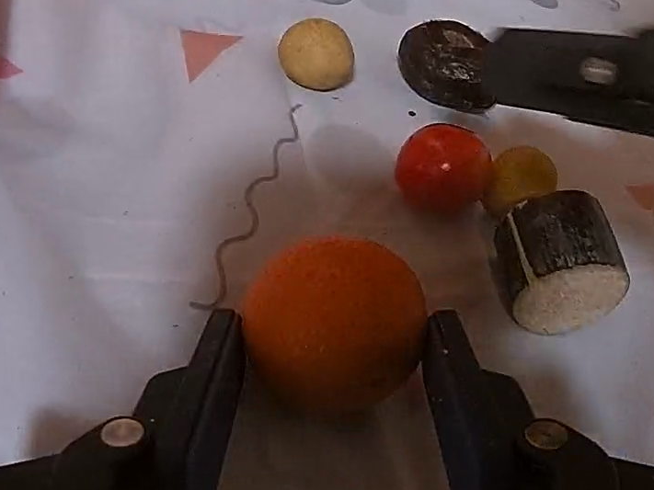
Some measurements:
In the real world, how wide is the orange at x=337, y=309, in meters?
~0.036 m

Give me the depth of the red tomato. In meters, please.
~0.162 m

Can you estimate how far the orange at x=337, y=309 is from the red tomato at x=444, y=164, in meters?
~0.070 m

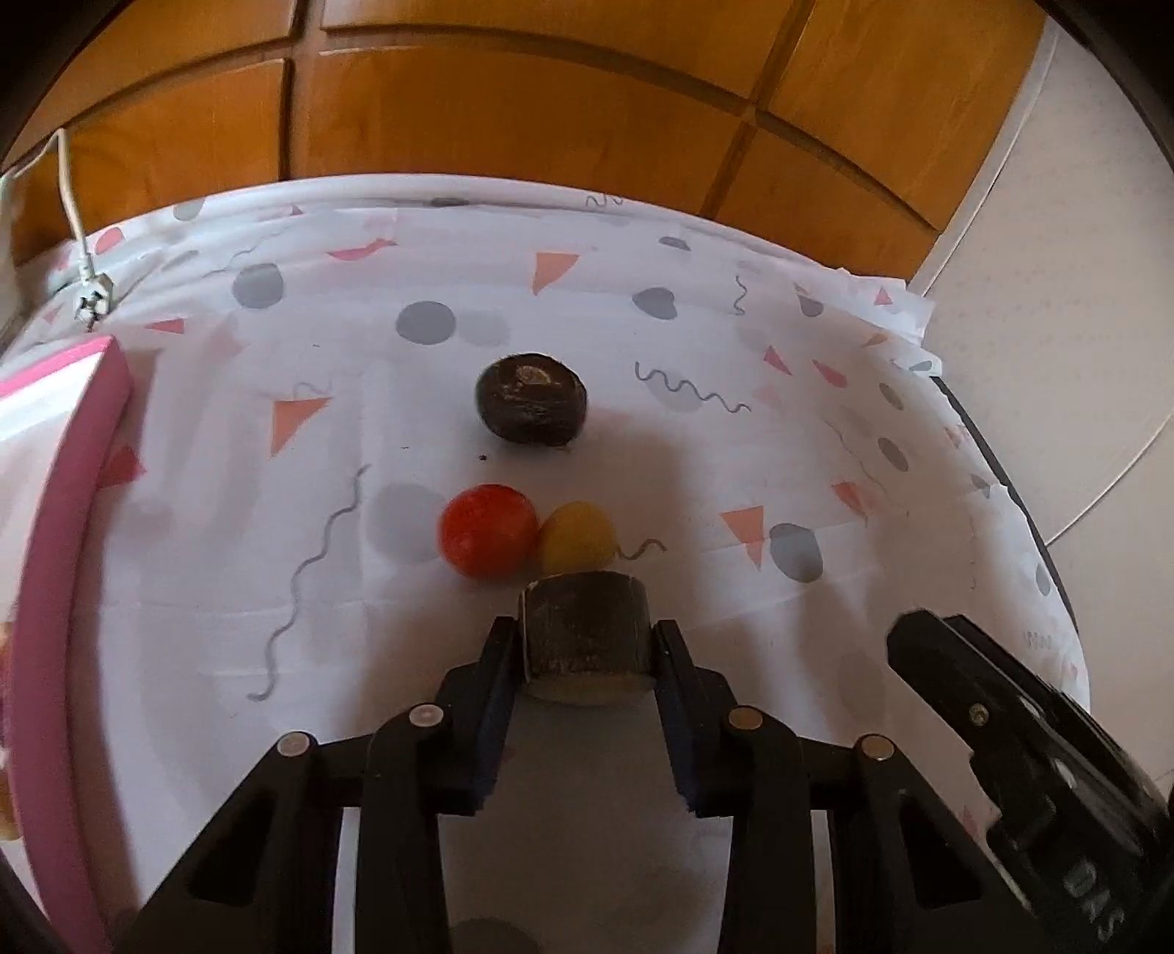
In the real world, how wide is the red tomato, in meters?
~0.029 m

Give me the depth of the dark round fruit at x=532, y=398. In meters, please.
~0.160 m

Can you estimate how far the red tomato at x=486, y=534 is from the small yellow ball at x=577, y=538, in meters?
~0.026 m

